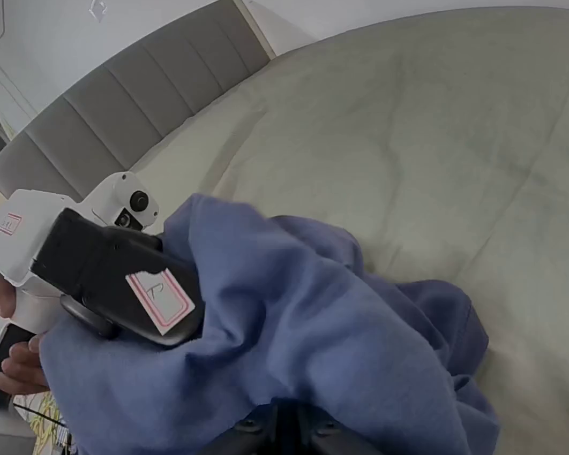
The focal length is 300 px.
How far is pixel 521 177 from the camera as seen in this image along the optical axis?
14.2cm

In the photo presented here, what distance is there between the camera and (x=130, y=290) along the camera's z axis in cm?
11.7

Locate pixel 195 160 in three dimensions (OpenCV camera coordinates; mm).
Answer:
(-140, -109, 468)

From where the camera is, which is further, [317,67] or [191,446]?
[317,67]

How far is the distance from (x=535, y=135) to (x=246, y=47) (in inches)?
49.61

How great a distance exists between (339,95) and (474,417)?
38.1 cm

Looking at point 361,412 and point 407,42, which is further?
point 407,42

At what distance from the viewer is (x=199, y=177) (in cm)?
39.0

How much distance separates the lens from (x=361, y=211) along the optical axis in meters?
0.185

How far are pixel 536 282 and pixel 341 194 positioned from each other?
0.135 meters

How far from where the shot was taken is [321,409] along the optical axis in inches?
3.56

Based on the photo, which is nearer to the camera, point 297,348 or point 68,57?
point 297,348

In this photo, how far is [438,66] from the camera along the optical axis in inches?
12.56

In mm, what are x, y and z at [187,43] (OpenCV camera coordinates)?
(-354, -700, 984)

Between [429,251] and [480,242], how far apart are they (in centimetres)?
2.6

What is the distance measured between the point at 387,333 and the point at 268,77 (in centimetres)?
83.8

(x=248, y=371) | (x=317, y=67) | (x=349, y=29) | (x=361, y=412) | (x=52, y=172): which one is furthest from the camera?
(x=349, y=29)

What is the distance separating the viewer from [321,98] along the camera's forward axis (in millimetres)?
398

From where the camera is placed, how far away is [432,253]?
137mm

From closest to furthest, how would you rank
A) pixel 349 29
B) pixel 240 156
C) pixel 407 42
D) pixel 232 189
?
pixel 232 189, pixel 240 156, pixel 407 42, pixel 349 29

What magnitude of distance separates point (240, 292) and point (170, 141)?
82.3 centimetres

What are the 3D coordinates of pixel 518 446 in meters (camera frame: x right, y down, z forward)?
(0.080, 0.069, 0.062)

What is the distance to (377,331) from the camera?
0.090 meters
